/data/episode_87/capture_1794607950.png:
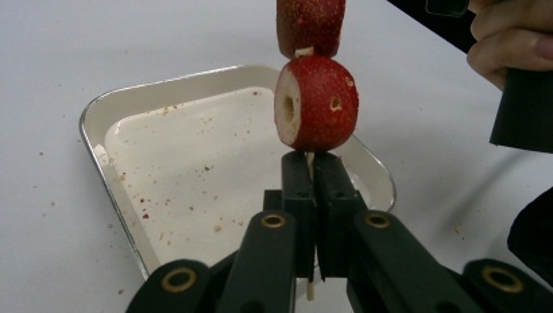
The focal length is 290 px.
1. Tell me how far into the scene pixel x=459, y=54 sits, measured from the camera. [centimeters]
40.3 cm.
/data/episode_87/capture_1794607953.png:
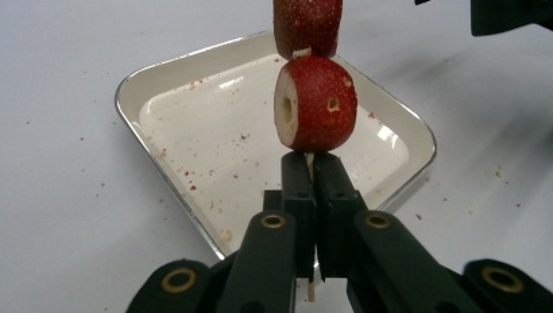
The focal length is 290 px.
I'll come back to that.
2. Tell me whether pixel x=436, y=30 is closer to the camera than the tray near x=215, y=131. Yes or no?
No.
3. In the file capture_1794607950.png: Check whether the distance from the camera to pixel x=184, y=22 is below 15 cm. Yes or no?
No.
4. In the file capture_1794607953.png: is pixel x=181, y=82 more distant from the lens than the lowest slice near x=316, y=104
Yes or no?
Yes.
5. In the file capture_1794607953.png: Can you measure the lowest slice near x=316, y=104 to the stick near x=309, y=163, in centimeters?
2.1 cm.
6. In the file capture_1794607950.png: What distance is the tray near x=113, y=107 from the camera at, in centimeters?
17.9 cm.
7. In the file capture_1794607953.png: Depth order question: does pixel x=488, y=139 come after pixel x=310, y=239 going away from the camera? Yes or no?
Yes.
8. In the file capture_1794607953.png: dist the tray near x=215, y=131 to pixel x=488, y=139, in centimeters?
19.8 cm.
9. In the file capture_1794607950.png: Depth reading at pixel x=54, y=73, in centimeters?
20.2 cm.
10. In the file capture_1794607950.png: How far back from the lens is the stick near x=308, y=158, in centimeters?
9.7 cm.
